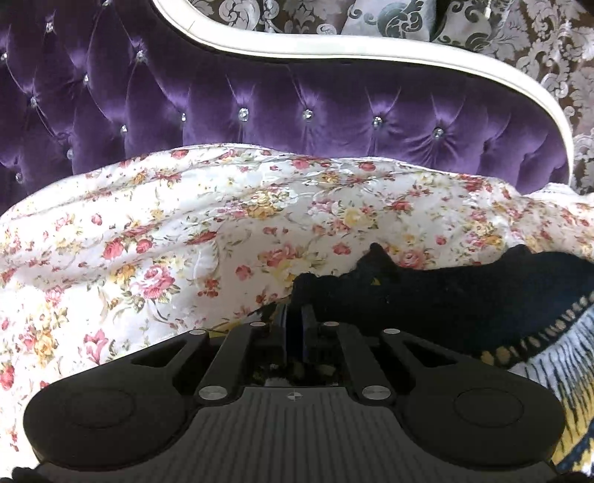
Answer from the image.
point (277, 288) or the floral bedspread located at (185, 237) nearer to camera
Point (277, 288).
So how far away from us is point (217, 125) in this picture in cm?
Approximately 35.5 cm.
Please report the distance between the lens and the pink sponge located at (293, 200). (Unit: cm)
I can't see the pink sponge here.
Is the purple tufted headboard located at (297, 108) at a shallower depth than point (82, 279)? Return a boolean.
False
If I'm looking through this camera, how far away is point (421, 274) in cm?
Approximately 19.8 cm.
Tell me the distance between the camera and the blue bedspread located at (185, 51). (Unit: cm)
There isn't a blue bedspread in this view.
